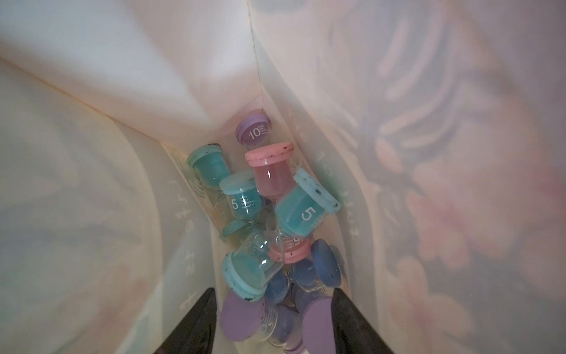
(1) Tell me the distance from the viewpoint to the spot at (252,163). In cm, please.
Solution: 16.2 cm.
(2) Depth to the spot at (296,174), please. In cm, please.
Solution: 13.9 cm.
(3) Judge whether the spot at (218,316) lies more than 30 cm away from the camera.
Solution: No.
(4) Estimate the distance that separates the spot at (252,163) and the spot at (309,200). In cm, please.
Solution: 5.6 cm.
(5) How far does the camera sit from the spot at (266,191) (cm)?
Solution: 16.4 cm.
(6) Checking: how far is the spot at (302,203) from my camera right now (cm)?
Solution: 13.8 cm.
